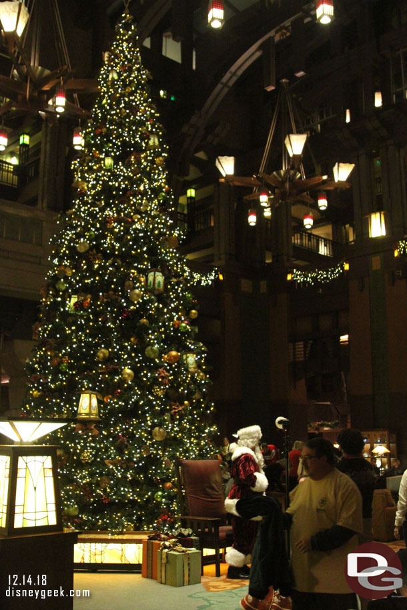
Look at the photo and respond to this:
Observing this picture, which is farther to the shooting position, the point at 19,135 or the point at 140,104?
the point at 19,135

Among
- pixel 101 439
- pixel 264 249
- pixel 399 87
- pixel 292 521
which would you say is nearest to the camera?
pixel 292 521

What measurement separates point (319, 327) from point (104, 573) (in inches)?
420

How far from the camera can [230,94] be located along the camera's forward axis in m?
17.0

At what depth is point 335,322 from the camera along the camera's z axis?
15.0 m

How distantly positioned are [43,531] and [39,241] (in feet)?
30.5

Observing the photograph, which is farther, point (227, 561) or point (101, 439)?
point (101, 439)

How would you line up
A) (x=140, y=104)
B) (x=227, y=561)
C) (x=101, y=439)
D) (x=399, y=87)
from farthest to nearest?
(x=399, y=87), (x=140, y=104), (x=101, y=439), (x=227, y=561)

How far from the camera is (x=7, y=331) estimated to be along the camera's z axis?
1366 cm

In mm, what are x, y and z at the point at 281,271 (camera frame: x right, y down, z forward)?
(2166, -940, 16391)

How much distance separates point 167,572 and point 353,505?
332 cm

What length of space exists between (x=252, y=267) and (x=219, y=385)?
3.57 metres

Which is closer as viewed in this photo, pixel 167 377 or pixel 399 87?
pixel 167 377

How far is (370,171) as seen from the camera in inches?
579

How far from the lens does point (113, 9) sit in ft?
43.6

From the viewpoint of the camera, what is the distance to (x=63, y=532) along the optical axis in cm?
313

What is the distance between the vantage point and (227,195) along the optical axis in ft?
55.6

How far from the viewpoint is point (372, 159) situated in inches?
583

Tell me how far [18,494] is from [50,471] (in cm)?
23

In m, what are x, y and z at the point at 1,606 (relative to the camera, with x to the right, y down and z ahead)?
(-0.98, 1.46, 2.87)

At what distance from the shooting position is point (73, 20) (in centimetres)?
1289

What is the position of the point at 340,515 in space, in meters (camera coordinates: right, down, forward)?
(0.58, 0.88, 2.49)

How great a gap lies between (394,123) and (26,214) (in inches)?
346
